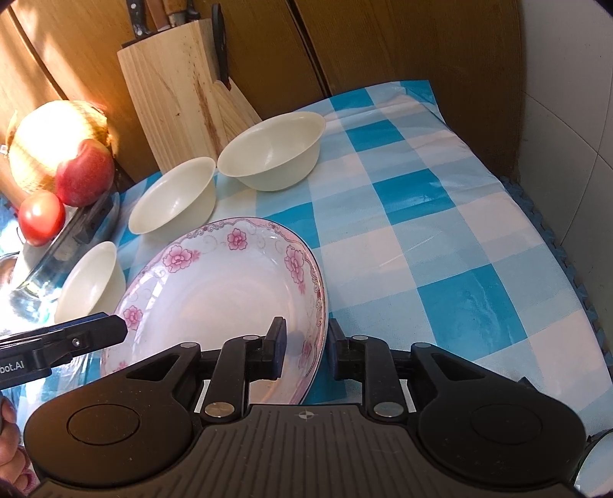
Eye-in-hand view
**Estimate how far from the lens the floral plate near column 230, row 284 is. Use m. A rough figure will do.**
0.19 m

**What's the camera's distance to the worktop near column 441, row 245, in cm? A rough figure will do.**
18 cm

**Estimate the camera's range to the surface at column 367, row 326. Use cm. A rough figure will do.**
17 cm

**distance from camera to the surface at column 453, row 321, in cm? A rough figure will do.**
15 cm

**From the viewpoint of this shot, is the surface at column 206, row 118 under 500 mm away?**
yep

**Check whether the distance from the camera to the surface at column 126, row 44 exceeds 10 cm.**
yep

